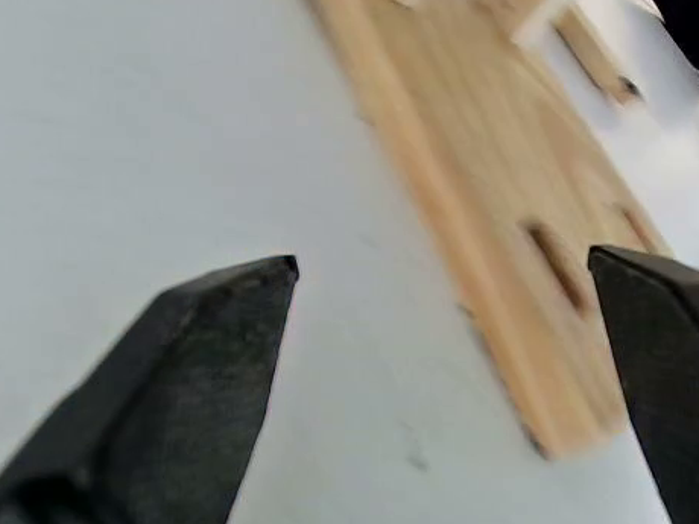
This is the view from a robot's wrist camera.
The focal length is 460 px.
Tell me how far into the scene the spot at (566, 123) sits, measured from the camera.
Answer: Around 11.0 inches
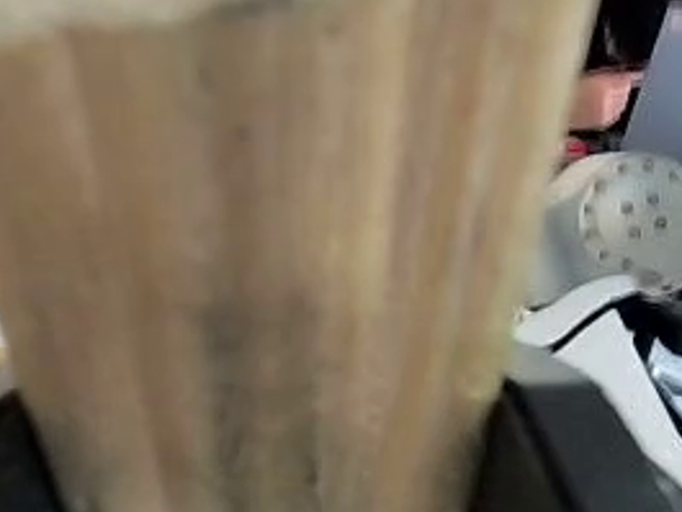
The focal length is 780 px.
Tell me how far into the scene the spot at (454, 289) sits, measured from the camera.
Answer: Around 2.6 inches
